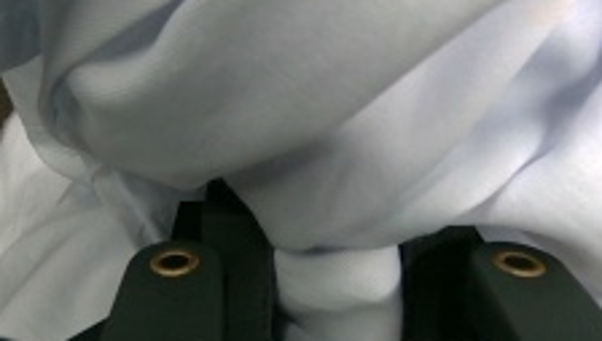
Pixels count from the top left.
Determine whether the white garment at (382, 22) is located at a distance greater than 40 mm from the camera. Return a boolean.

True

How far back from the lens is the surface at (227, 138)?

About 7.5 cm.

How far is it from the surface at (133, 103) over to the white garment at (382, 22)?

3.3 cm

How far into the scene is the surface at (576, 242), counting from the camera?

About 8.1 cm.

